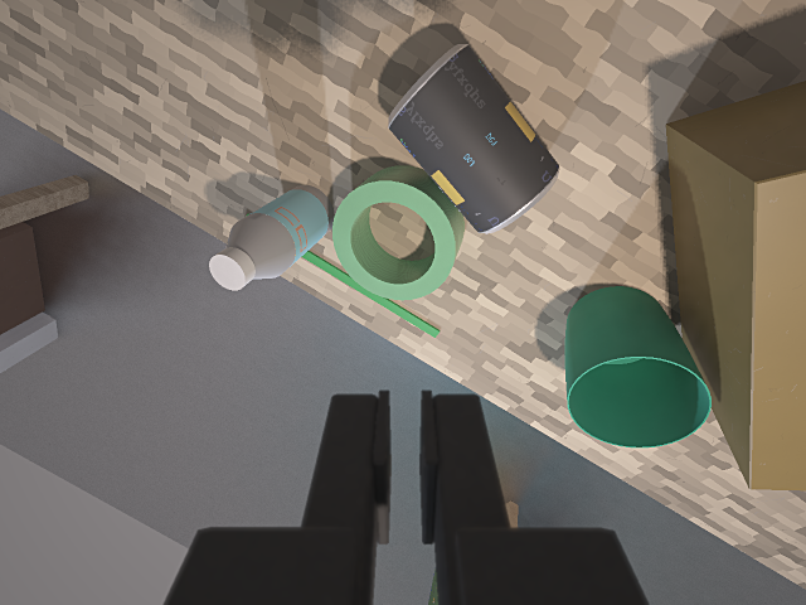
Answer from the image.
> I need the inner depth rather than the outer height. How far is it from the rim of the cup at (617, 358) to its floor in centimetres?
about 9.5 centimeters
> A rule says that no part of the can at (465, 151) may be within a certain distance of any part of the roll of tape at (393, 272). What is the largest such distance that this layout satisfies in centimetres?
about 0.8 centimeters
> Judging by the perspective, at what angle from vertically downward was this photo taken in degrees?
about 37°
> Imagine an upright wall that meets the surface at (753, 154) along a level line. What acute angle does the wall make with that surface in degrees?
about 0°
